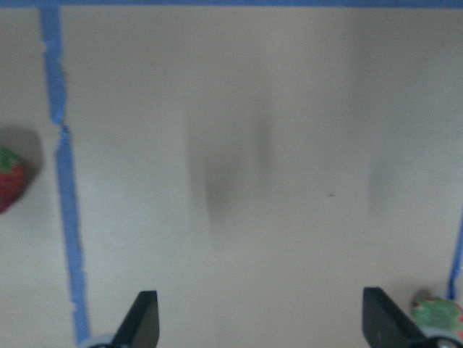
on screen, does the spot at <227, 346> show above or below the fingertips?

below

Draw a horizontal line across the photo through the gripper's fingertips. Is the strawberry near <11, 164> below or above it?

above

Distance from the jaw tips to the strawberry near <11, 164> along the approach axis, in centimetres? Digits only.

0.9

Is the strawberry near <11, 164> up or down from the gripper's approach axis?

up

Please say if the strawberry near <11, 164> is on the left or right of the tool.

left

